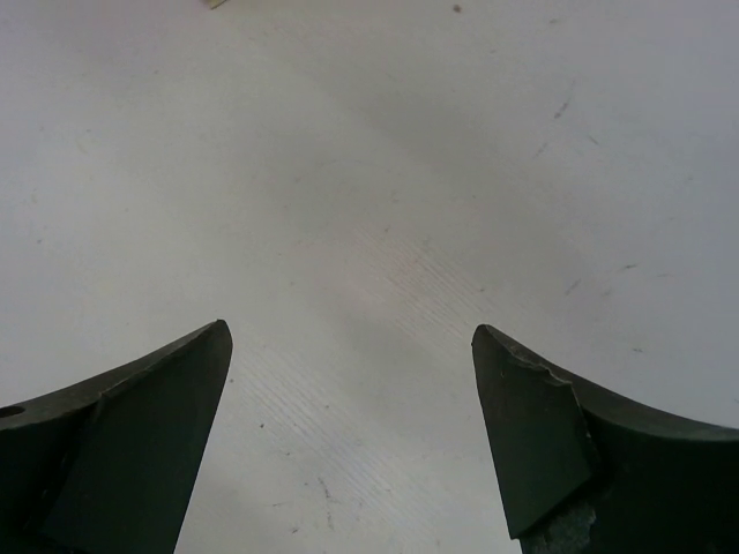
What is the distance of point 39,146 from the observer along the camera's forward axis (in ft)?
1.147

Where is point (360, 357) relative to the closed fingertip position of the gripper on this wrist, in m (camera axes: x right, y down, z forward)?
(0.000, 0.037, 0.179)

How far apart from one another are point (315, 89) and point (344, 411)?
243 millimetres

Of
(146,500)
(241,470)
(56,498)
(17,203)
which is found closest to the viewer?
(56,498)

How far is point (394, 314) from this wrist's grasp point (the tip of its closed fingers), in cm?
18.2

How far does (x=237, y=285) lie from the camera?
0.335m

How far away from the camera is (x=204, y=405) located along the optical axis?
127mm

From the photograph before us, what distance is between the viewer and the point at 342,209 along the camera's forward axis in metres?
0.337

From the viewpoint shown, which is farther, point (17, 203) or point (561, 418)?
point (17, 203)

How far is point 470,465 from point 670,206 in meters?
0.238

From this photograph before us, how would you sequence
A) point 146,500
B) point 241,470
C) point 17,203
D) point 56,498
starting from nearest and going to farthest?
point 56,498, point 146,500, point 241,470, point 17,203

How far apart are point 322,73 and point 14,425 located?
33.5 cm

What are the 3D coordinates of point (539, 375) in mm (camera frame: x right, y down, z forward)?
(37, 20, 98)

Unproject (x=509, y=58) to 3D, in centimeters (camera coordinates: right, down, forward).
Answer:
(10.6, -17.1, 34.1)

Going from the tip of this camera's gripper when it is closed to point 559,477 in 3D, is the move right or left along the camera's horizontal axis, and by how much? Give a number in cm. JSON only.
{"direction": "right", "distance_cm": 4.2}

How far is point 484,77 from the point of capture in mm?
340

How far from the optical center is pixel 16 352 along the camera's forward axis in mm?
337

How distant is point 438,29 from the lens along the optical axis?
345 millimetres

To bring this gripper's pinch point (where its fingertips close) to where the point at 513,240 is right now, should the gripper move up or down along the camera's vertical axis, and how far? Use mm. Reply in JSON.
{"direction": "up", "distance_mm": 48}

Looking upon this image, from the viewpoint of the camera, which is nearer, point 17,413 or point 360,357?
point 17,413

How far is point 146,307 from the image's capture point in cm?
33.6

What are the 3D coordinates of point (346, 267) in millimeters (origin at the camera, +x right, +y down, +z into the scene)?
(-17, -12, 333)

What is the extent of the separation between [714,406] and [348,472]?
0.865ft

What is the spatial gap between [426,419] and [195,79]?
1.024 feet

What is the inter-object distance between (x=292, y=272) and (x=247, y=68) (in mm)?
164

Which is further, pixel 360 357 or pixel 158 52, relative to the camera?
pixel 158 52

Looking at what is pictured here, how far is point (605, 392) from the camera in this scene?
0.292 ft
